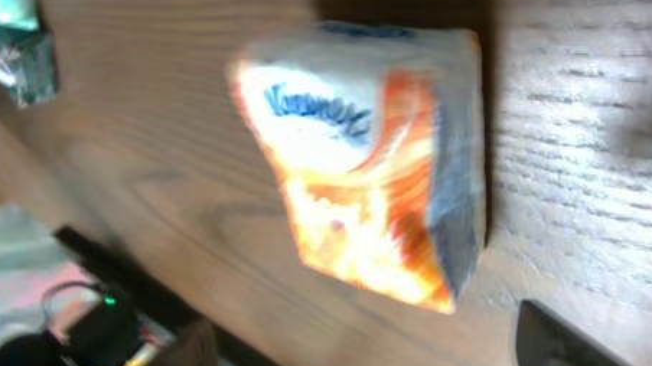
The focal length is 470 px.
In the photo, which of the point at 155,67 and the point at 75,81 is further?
the point at 75,81

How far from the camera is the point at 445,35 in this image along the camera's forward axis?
0.101 m

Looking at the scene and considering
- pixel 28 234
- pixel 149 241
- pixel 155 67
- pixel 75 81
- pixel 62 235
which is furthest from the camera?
pixel 28 234

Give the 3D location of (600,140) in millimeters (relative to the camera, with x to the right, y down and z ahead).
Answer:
(59, -9, 96)

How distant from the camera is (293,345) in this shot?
1.056 ft

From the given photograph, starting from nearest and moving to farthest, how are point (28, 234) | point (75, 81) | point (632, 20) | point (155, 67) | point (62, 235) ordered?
point (632, 20)
point (155, 67)
point (75, 81)
point (62, 235)
point (28, 234)

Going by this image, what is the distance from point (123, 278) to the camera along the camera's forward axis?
1.766 feet

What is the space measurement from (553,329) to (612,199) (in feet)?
0.136

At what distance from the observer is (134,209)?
368mm

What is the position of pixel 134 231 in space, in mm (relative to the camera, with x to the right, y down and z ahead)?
(-163, 41, 411)

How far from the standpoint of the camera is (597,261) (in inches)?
4.54

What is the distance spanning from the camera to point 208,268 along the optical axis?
13.34 inches

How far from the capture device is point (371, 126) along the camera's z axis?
93 millimetres

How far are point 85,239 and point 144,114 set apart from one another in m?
0.428

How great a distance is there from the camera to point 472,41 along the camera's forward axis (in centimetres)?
10.0

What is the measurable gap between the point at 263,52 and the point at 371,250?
0.053 m

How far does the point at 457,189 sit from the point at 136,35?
0.512ft

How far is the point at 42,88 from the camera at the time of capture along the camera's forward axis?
11.47 inches

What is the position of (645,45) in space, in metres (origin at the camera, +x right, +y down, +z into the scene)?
(0.058, -0.025, 0.080)

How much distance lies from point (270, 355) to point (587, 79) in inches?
13.46

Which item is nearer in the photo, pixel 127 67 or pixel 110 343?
pixel 127 67

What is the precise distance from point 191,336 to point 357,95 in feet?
0.177

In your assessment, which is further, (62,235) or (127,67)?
(62,235)
